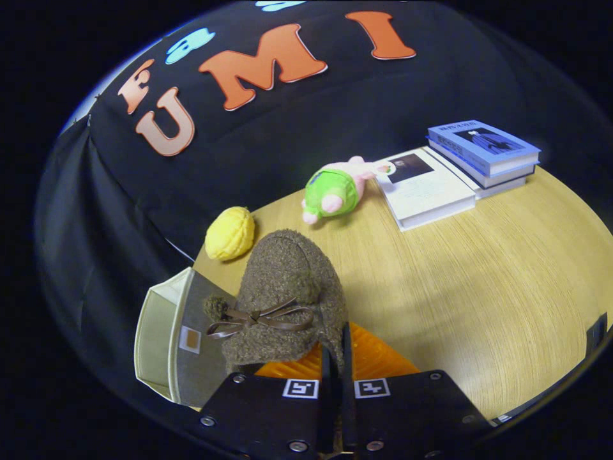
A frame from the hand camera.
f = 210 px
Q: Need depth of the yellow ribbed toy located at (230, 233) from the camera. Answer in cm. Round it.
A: 53 cm
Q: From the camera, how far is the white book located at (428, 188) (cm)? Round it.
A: 36 cm
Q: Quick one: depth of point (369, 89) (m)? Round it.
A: 0.49 m
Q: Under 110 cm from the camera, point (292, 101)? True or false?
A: True
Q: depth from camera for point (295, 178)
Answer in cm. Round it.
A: 76 cm
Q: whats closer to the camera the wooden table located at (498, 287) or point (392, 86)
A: The wooden table located at (498, 287)
